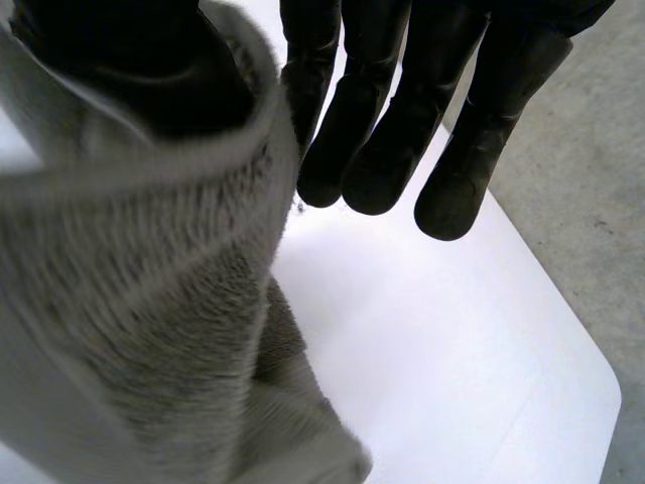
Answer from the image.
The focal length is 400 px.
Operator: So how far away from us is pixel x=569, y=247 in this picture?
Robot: 61.6 centimeters
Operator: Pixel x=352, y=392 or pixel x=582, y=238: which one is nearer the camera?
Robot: pixel x=352, y=392
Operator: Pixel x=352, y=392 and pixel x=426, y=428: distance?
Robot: 8.5 centimeters
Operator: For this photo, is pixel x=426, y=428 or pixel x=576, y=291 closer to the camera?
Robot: pixel x=426, y=428
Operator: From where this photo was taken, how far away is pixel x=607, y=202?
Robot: 56.8 centimeters
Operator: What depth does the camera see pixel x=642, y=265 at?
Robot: 55.9 centimeters
